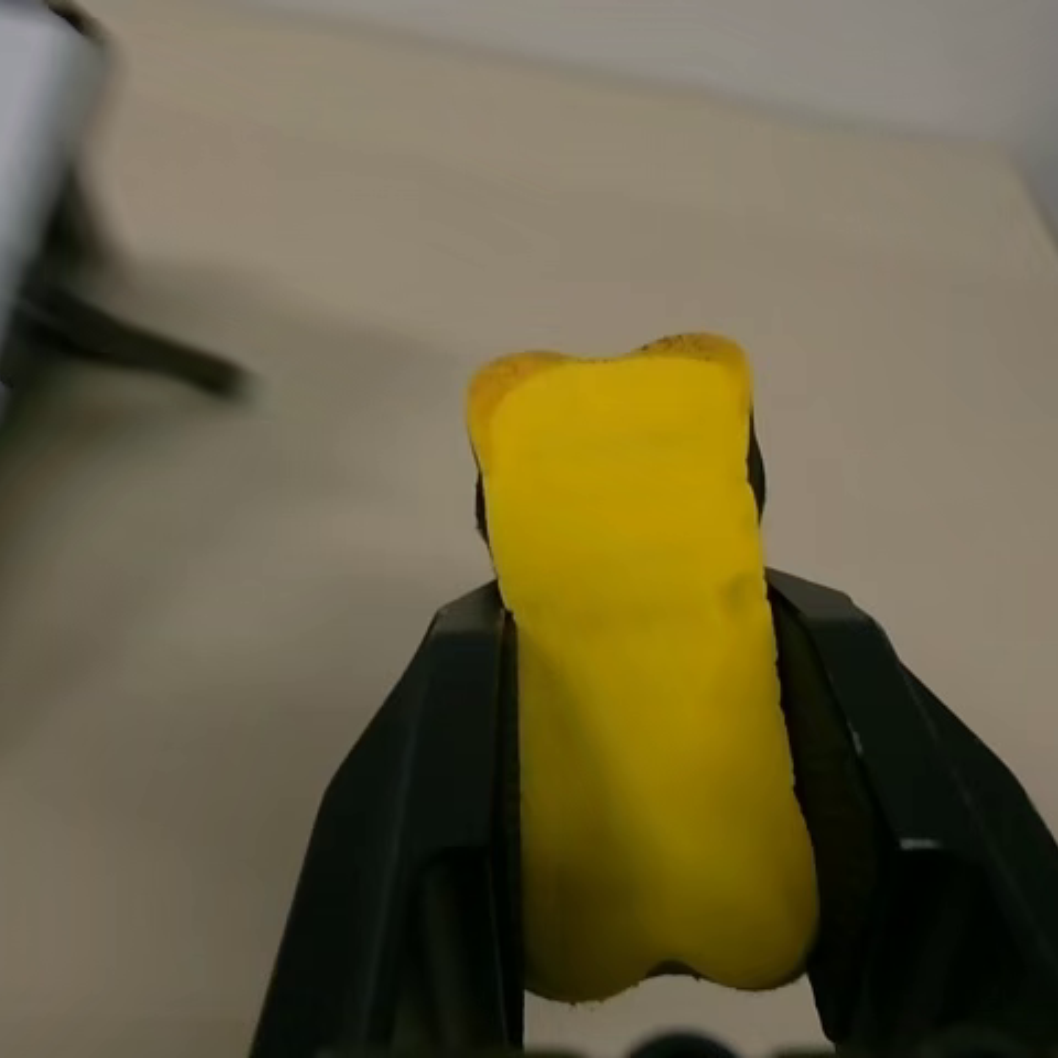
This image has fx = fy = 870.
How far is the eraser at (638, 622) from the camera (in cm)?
8.2
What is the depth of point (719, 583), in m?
0.081
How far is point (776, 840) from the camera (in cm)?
7.2
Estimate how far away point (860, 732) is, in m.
0.066
